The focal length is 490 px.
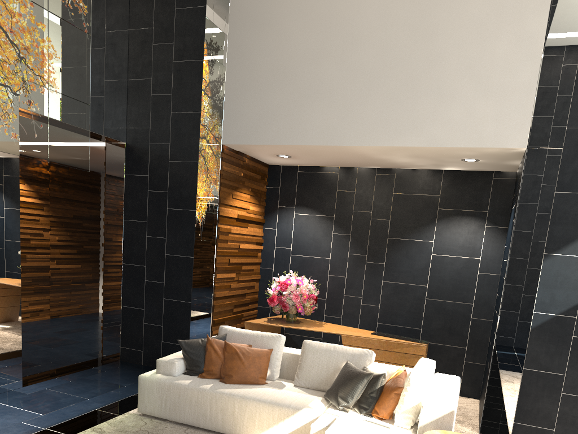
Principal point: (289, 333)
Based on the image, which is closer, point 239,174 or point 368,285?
point 239,174

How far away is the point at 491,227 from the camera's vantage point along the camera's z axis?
5.88 meters

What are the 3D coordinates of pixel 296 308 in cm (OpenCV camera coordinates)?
(10, -32, 614)

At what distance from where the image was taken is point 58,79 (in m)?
3.97

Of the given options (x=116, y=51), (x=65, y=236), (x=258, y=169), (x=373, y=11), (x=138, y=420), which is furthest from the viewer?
(x=65, y=236)

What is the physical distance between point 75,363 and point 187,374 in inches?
93.6

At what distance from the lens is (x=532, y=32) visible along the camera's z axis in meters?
4.36

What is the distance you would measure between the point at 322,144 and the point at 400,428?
3.14 m

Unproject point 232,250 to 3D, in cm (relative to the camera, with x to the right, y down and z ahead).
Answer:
(-72, -107, 620)

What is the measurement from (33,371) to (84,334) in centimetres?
225

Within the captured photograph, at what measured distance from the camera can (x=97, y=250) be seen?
988cm

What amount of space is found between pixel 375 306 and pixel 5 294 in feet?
14.2

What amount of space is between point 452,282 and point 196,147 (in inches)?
139

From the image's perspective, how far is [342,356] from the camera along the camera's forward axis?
4.48 m

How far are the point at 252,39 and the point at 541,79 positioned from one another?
2969mm

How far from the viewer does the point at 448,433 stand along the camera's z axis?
346cm

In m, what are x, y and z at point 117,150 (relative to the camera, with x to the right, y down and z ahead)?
(-2.16, -2.32, 6.14)

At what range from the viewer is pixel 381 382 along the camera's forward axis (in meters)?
3.95

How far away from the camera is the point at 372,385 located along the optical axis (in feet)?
13.0

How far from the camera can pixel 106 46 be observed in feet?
18.3

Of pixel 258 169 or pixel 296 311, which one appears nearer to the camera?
pixel 296 311

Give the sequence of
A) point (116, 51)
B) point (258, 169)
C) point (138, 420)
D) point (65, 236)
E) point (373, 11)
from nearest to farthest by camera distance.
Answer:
point (138, 420)
point (373, 11)
point (116, 51)
point (258, 169)
point (65, 236)

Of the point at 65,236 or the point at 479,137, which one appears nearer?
the point at 479,137
